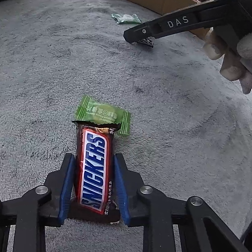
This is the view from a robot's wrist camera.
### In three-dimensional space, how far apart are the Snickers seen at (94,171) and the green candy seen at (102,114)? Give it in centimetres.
5.4

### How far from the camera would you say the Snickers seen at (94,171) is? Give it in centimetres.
10.4

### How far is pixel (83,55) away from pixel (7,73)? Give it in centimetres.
8.5

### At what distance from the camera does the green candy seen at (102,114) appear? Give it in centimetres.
14.0

